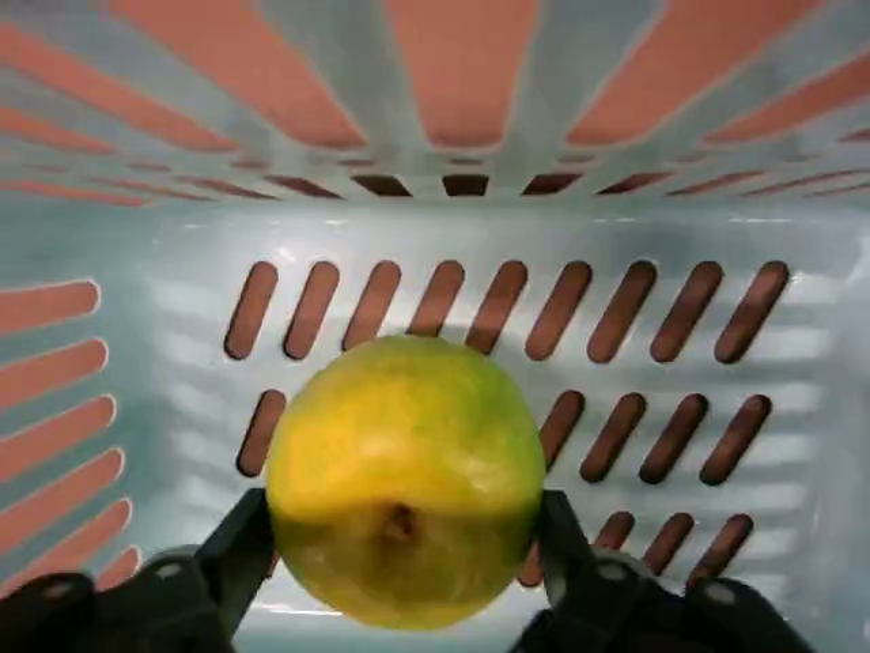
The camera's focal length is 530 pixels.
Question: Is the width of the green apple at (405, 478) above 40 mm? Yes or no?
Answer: Yes.

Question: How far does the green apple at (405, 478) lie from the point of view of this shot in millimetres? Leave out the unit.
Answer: 120

